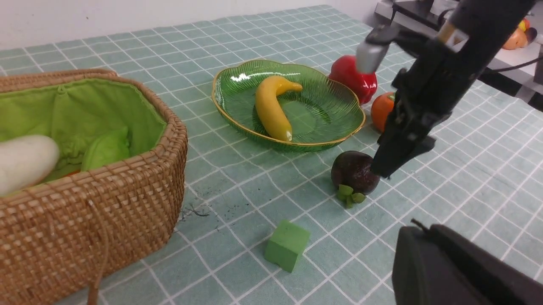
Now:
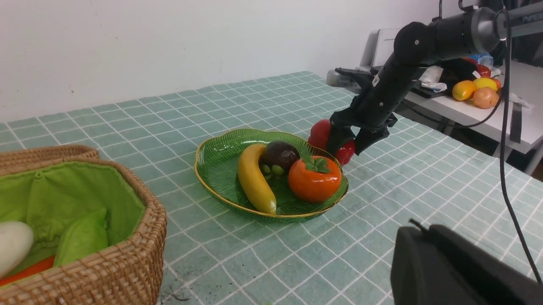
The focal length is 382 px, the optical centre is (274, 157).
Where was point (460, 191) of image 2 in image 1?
[477, 128]
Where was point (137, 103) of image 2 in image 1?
[152, 32]
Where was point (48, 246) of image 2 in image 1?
[73, 162]
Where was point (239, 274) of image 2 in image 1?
[255, 196]
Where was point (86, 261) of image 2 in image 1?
[112, 168]
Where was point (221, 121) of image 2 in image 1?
[237, 53]
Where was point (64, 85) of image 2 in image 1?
[78, 10]
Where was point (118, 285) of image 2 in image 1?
[143, 193]
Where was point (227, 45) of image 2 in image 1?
out of view
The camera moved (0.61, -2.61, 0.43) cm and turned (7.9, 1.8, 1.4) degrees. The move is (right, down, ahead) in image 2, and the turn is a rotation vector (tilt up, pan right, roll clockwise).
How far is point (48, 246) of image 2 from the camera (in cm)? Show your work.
Same point in image 1: (73, 162)
Lens distortion: small
Corrected for the turn = (73, 162) rotated by (-7.9, -1.8, -1.4) degrees = (56, 221)
Disparity in y = 221 - 246 = -25 px
Pixels from centre = 221 - 157 = 64 px
Depth = (focal length × move down - pixels from centre × move ahead) / disparity = (382 × (-2.61) - 64 × 0.43) / (-25) = (-997.02 - 27.52) / (-25) = -1024.54 / (-25) = 41.0 cm
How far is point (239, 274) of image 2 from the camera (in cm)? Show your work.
Same point in image 1: (255, 196)
Lens distortion: small
Corrected for the turn = (255, 196) rotated by (-7.9, -1.8, -1.4) degrees = (244, 251)
Disparity in y = 251 - 274 = -23 px
Pixels from centre = 251 - 157 = 94 px
Depth = (focal length × move down - pixels from centre × move ahead) / disparity = (382 × (-2.61) - 94 × 0.43) / (-23) = (-997.02 - 40.42) / (-23) = -1037.44 / (-23) = 45.1 cm
